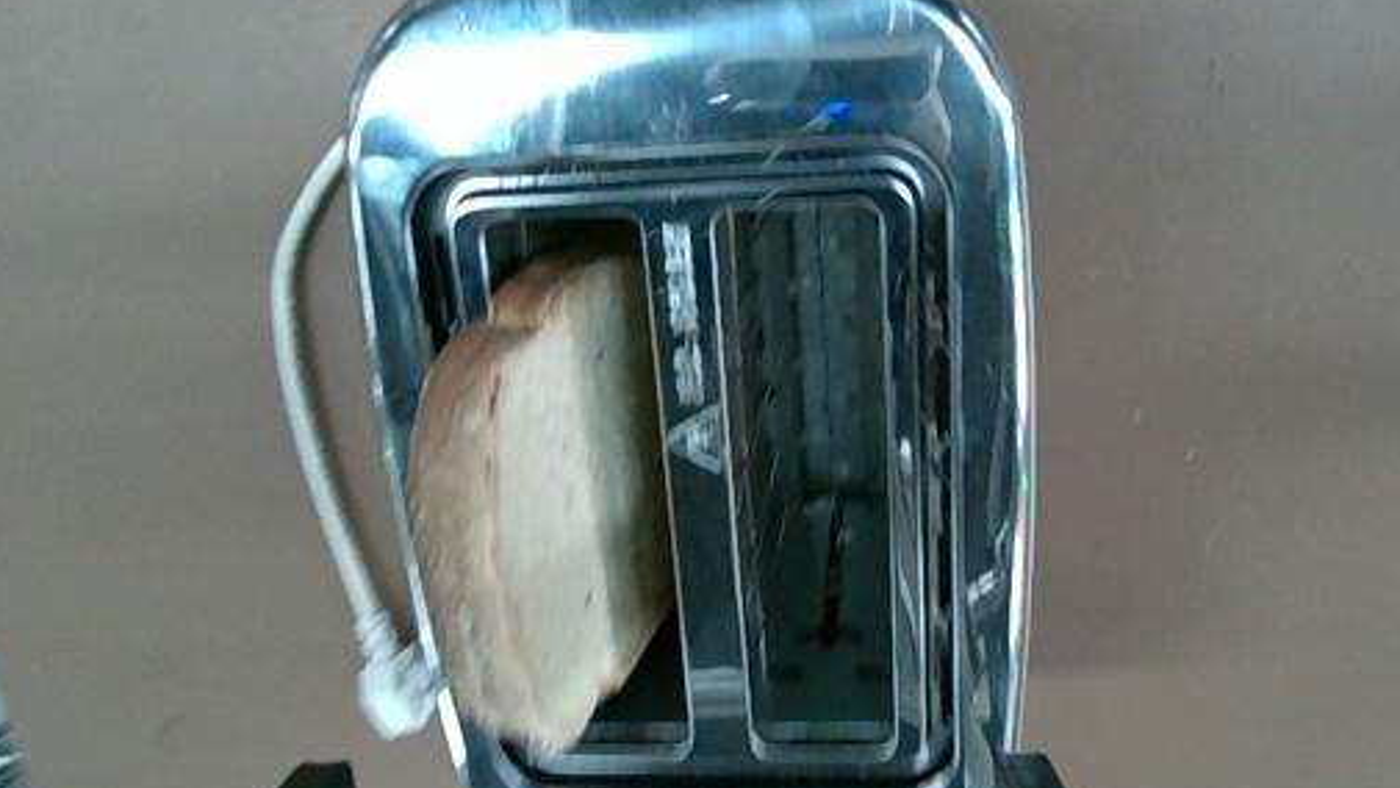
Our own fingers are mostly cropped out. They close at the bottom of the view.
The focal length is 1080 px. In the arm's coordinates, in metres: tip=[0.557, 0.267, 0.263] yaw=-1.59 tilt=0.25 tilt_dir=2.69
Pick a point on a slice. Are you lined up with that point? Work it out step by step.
Slice: pixel (533, 459)
Going straight down, the gripper lands at: (750, 504)
Gap right in the image ≈ -0.043 m
Gap up in the image ≈ 0.022 m
Image right, in the arm's axes = (cos(yaw), sin(yaw)) = (cos(-1.59), sin(-1.59)) = (-0.019, -1.000)
Image up, in the arm's axes = (-sin(yaw), cos(yaw)) = (1.000, -0.019)
Move = gap right × image right + gap up × image up = -0.043 × (-0.019, -1.000) + 0.022 × (1.000, -0.019) = (0.023, 0.043) m
New position = tip + move = (0.557, 0.267) + (0.023, 0.043) = (0.580, 0.310) m
Length of the move = √(0.023² + 0.043²) = 0.049 m
Lined up (within 0.02 m)? 0.049 ≥ 0.02, so no
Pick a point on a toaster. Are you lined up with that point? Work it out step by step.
Toaster: pixel (760, 106)
Going straight down, the gripper lands at: (750, 504)
Gap right in the image ≈ 0.004 m
Gap up in the image ≈ 0.094 m
Image right, in the arm's axes = (cos(yaw), sin(yaw)) = (cos(-1.59), sin(-1.59)) = (-0.019, -1.000)
Image up, in the arm's axes = (-sin(yaw), cos(yaw)) = (1.000, -0.019)
Move = gap right × image right + gap up × image up = 0.004 × (-0.019, -1.000) + 0.094 × (1.000, -0.019) = (0.094, -0.006) m
New position = tip + move = (0.557, 0.267) + (0.094, -0.006) = (0.651, 0.261) m
Length of the move = √(0.094² + (-0.006)²) = 0.094 m
Lined up (within 0.02 m)? 0.094 ≥ 0.02, so no
